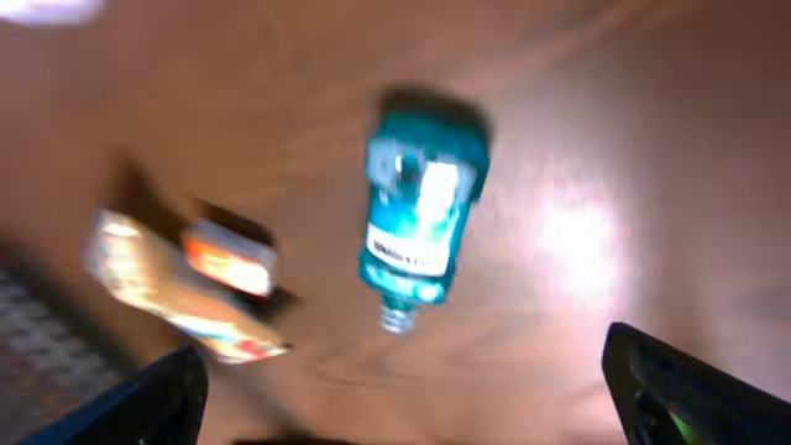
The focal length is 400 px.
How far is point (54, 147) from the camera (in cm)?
41.7
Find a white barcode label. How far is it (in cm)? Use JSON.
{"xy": [418, 257], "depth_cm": 28.2}
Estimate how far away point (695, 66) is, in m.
0.20
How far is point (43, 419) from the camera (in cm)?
51.1
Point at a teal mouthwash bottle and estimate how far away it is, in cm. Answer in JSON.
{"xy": [427, 160], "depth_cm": 24.3}
